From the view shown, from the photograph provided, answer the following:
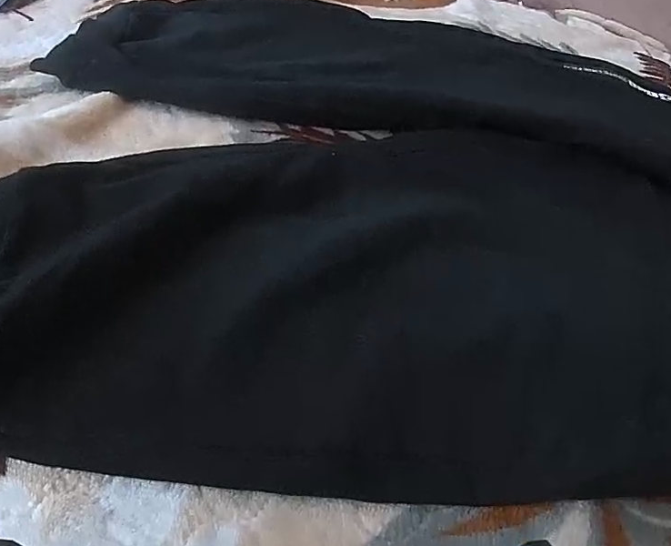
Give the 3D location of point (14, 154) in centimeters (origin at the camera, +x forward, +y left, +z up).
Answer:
(21.8, 14.0, 5.9)

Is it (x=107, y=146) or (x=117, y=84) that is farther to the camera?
(x=117, y=84)

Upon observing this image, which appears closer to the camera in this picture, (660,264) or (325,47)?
(660,264)

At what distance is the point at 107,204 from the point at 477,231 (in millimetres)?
142

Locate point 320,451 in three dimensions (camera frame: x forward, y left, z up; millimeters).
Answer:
(149, 4, -49)

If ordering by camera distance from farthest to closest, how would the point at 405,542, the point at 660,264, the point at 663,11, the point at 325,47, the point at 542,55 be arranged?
the point at 663,11
the point at 542,55
the point at 325,47
the point at 660,264
the point at 405,542

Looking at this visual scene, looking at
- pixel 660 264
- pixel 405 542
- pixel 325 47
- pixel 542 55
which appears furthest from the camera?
pixel 542 55

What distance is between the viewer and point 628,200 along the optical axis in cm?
26.2

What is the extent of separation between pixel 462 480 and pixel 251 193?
0.415ft

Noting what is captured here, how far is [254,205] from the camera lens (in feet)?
0.68

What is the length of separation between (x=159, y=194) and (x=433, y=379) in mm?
113

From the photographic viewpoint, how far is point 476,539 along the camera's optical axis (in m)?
0.14

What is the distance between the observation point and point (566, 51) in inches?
16.85

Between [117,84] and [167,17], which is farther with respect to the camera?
[167,17]

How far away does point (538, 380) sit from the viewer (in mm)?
175

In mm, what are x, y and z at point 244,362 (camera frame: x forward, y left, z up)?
(163, 27, -26)

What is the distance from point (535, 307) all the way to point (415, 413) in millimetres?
68

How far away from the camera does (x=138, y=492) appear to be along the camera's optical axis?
0.14 meters

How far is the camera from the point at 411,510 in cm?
14.6

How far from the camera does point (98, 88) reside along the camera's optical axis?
26.7 cm

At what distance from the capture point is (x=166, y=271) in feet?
0.59

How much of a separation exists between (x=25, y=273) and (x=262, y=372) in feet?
0.27

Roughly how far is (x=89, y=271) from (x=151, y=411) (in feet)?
0.16
